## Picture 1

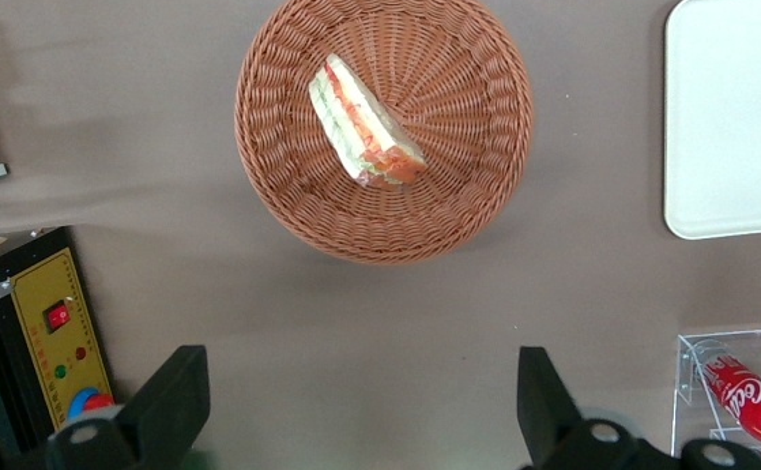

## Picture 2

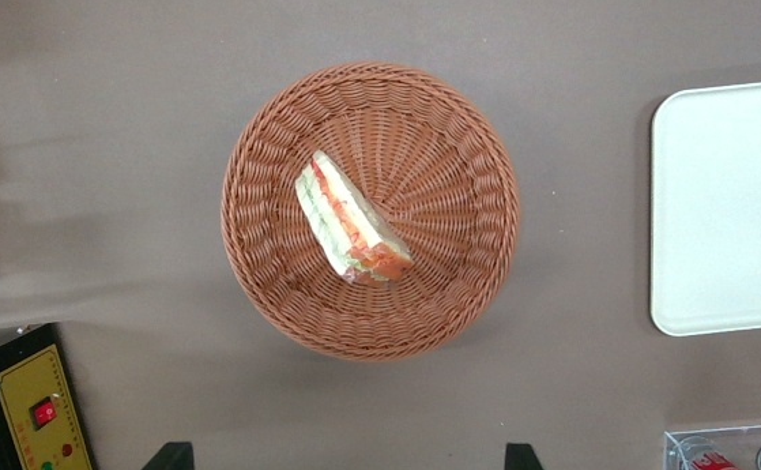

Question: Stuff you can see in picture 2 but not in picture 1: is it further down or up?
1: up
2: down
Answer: 1: up

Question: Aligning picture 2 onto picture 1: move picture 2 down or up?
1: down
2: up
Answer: 2: up

